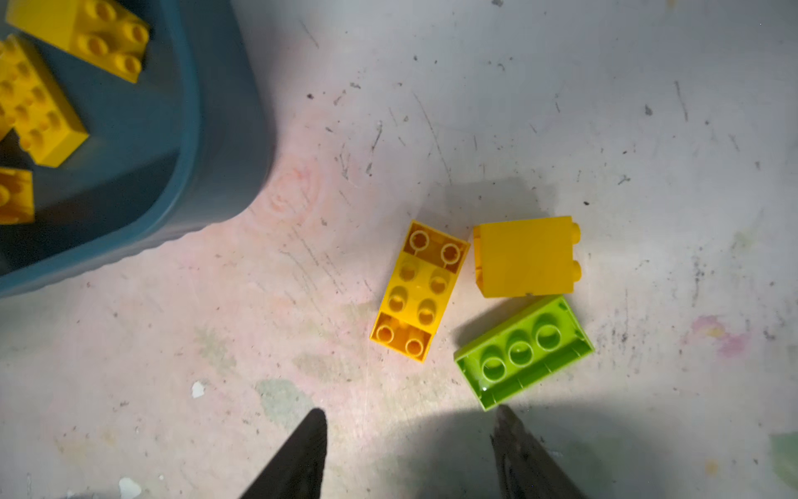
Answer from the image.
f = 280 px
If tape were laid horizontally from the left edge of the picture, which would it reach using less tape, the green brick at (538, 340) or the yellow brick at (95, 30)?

the yellow brick

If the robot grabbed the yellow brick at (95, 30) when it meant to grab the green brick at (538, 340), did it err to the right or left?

left

